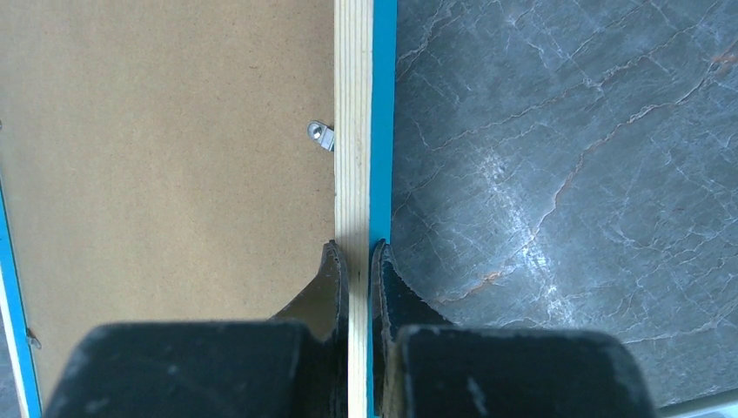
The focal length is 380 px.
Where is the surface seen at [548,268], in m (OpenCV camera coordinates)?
(0.109, 0.035, 0.225)

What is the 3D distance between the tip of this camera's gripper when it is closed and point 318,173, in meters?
0.06

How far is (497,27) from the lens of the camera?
0.678 ft

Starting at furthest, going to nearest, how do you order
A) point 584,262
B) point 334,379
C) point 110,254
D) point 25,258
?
1. point 25,258
2. point 110,254
3. point 584,262
4. point 334,379

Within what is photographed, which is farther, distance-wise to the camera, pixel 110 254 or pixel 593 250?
pixel 110 254

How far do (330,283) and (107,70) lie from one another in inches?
8.75

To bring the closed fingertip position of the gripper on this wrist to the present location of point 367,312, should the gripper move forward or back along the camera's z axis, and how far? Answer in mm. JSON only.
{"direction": "back", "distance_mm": 68}

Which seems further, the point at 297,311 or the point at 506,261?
the point at 506,261

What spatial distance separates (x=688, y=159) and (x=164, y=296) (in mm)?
320

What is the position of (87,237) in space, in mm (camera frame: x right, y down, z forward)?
(-200, 19, 266)

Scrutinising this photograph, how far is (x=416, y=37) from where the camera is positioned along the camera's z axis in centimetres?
21.6

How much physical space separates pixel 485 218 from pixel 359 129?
12.7 centimetres

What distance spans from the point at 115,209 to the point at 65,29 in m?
0.12

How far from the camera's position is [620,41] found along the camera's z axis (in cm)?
19.6

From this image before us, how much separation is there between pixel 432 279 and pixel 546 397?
0.21 meters

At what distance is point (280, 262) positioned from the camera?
20.5 centimetres

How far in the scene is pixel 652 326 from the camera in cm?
21.9

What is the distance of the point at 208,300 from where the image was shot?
0.23 metres

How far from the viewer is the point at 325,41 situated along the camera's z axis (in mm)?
176

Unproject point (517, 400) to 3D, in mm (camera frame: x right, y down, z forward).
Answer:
(12, 15, 30)

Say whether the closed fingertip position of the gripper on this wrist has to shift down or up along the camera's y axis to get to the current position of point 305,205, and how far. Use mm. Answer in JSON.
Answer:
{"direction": "up", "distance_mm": 19}

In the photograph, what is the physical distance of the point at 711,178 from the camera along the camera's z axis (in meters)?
0.20

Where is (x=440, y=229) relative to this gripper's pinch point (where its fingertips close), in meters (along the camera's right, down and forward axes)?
(0.047, -0.005, 0.085)

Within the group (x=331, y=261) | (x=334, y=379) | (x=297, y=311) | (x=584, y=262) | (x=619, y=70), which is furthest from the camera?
(x=584, y=262)

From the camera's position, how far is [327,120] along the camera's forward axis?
18.2 centimetres

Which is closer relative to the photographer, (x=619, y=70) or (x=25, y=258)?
(x=619, y=70)

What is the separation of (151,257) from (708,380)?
0.35 meters
